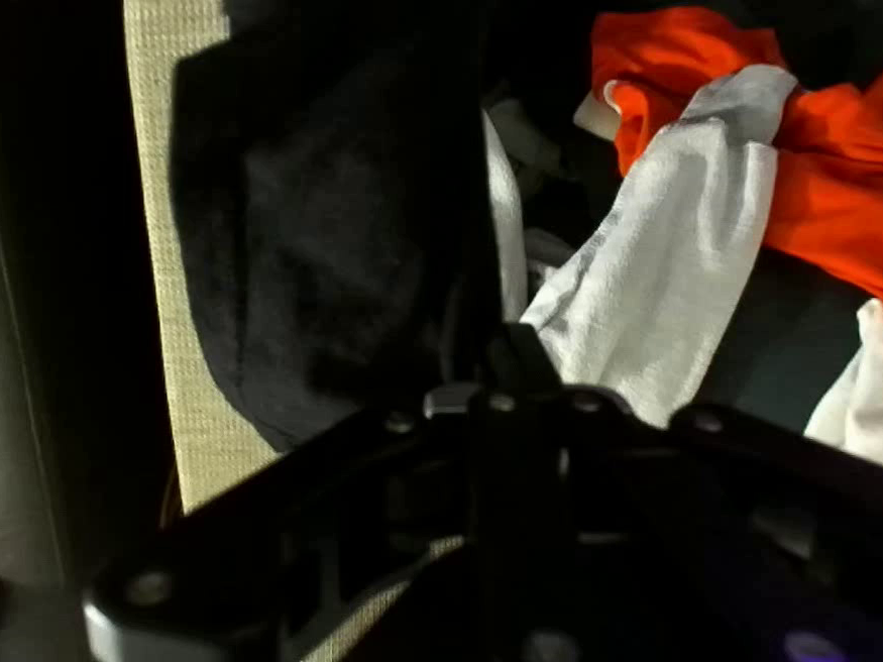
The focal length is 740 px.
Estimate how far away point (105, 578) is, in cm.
8.7
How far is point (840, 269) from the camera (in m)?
0.504
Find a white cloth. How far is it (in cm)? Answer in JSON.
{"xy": [628, 315], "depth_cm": 50.0}
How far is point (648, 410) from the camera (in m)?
0.511
